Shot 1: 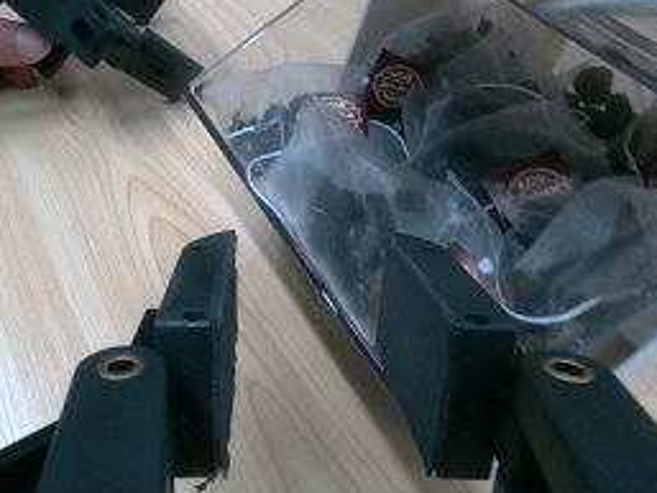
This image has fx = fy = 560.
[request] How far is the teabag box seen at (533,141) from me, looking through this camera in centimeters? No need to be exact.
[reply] 16
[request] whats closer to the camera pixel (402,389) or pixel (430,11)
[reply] pixel (402,389)
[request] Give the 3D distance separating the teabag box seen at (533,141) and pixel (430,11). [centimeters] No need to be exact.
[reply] 6
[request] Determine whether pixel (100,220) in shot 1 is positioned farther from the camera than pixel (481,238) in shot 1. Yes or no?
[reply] Yes.
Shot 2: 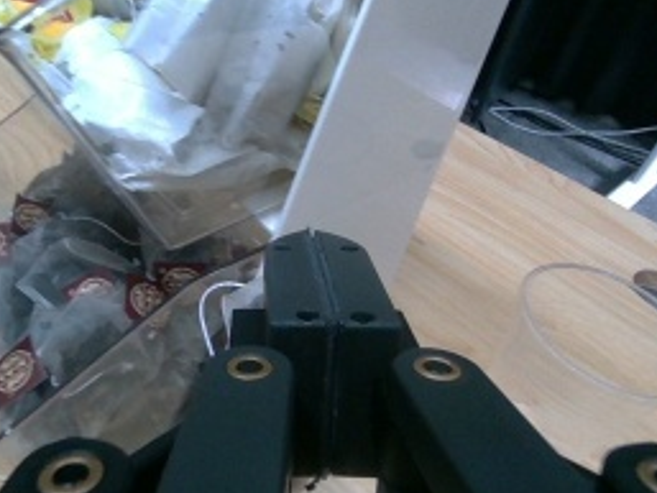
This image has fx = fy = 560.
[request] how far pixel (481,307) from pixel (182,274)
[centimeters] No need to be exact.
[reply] 23
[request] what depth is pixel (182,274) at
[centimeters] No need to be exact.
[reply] 20
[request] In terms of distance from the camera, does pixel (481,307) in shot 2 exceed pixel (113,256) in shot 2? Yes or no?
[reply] Yes.
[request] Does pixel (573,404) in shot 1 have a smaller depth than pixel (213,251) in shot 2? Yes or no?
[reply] Yes.
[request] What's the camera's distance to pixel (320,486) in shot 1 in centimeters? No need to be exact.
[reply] 17
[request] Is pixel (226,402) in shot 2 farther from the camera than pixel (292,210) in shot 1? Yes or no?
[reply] No.
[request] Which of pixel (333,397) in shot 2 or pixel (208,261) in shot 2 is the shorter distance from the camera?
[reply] pixel (333,397) in shot 2
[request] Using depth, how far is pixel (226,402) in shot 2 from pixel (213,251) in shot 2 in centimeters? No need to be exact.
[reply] 14
